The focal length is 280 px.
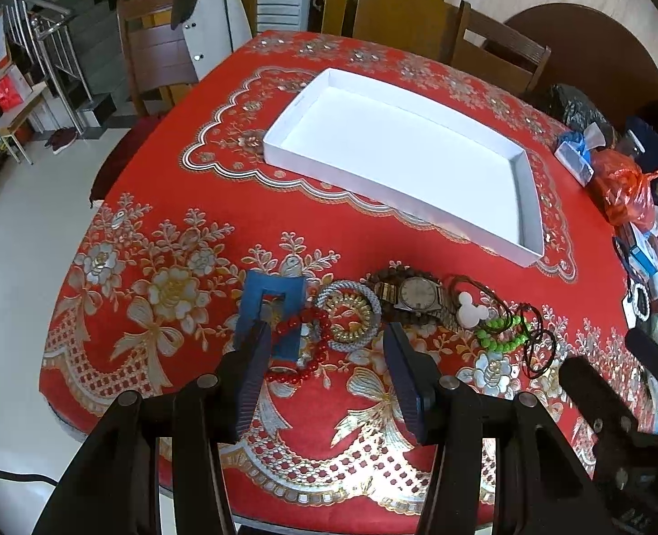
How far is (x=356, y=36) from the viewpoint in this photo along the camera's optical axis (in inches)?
30.56

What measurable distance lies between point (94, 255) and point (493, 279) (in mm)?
439

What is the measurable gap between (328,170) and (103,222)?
0.264 metres

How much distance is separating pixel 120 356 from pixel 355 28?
1151 mm

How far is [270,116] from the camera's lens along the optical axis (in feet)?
1.082

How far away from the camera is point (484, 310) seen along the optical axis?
0.789 ft

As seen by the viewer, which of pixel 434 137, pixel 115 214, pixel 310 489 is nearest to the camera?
pixel 310 489

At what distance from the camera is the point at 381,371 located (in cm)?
21.8

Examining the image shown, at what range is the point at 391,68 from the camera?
17.44 inches

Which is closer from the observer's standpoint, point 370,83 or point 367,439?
point 367,439

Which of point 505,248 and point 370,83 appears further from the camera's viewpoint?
point 370,83

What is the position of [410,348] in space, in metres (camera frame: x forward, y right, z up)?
(0.099, 0.031, -0.031)

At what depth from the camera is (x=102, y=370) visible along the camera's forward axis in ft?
0.594

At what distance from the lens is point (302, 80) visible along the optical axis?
0.380m

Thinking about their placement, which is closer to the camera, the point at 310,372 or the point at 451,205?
the point at 310,372

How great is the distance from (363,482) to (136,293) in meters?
0.260

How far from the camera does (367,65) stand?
17.09 inches

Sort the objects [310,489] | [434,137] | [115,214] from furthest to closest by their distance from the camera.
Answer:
1. [434,137]
2. [115,214]
3. [310,489]

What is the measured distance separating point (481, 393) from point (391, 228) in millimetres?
189

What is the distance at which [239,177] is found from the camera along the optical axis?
281 millimetres

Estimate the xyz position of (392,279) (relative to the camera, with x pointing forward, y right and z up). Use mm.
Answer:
(249, 58, -11)

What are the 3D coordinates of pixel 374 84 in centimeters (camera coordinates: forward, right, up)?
(35.0, 6.9, 27.5)

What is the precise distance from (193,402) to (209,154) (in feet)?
0.992
